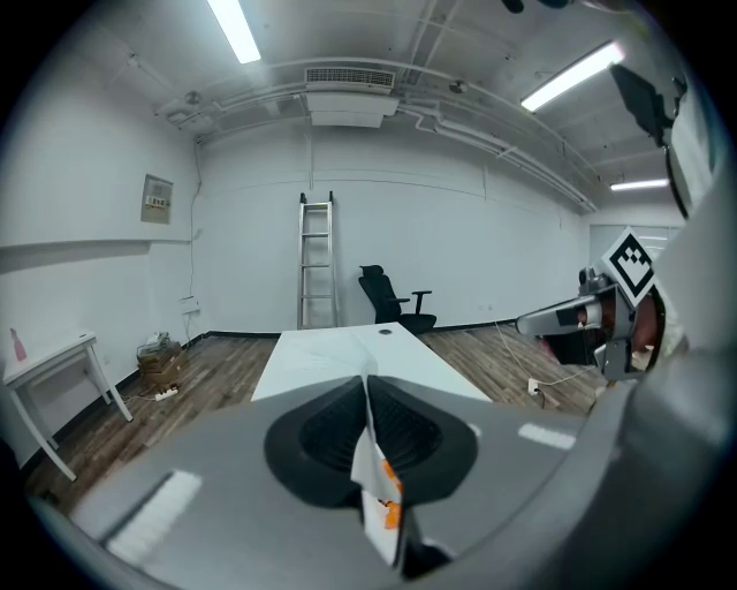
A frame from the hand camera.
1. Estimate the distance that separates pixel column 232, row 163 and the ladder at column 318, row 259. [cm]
About 172.9 cm apart.
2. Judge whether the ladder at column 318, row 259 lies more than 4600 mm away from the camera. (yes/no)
No.
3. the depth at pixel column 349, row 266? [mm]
It's about 2009 mm away.
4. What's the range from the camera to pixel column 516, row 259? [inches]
Looks like 88.5 in.
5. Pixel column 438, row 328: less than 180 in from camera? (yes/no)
Yes.
